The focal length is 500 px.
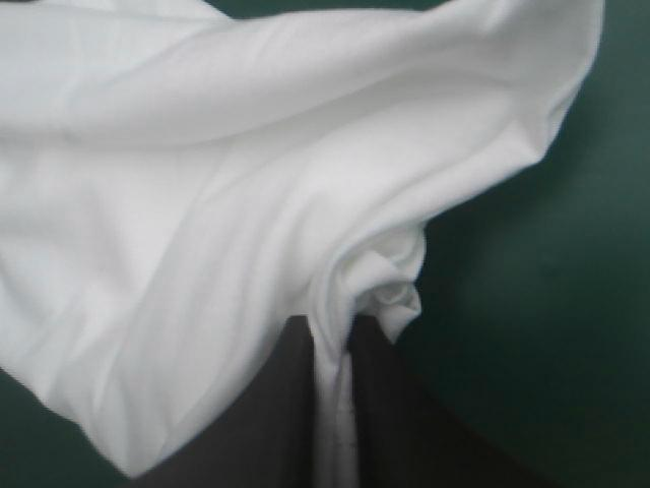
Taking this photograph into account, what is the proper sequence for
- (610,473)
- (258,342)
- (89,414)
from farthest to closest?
(89,414), (258,342), (610,473)

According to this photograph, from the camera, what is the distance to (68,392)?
20.3 cm

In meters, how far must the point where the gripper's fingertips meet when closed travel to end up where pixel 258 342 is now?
0.039

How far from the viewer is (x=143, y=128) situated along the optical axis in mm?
196

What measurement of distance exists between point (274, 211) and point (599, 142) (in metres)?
0.093

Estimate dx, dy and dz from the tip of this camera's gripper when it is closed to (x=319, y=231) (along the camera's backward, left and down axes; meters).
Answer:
(-0.029, 0.003, -0.029)

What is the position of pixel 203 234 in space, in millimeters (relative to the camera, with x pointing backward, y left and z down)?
(-178, 43, 5)

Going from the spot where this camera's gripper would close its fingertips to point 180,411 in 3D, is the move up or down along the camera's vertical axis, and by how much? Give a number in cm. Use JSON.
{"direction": "down", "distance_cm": 3.2}

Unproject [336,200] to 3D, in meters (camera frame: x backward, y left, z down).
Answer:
(-0.151, -0.004, -0.006)

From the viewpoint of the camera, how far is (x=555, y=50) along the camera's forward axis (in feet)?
0.432

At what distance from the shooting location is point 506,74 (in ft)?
0.453

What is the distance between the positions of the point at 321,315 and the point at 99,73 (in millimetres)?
155

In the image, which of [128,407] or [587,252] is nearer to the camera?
[587,252]

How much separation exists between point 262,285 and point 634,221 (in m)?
0.101

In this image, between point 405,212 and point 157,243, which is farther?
point 157,243

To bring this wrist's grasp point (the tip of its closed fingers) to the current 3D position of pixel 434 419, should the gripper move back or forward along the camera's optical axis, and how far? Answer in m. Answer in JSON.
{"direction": "back", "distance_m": 0.046}

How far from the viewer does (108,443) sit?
192 mm

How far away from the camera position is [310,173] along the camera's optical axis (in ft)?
0.521

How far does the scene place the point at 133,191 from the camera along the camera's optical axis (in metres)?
0.201

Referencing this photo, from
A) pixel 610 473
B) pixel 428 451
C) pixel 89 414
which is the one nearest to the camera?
pixel 428 451

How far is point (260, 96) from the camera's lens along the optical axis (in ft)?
0.557

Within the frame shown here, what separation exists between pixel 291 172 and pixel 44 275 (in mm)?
133

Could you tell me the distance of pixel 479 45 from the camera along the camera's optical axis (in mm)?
139

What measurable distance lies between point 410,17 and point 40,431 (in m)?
0.228

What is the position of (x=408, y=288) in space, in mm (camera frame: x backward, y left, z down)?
(-131, -22, 18)

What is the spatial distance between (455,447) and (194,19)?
6.87 inches

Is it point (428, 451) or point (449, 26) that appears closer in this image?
point (428, 451)
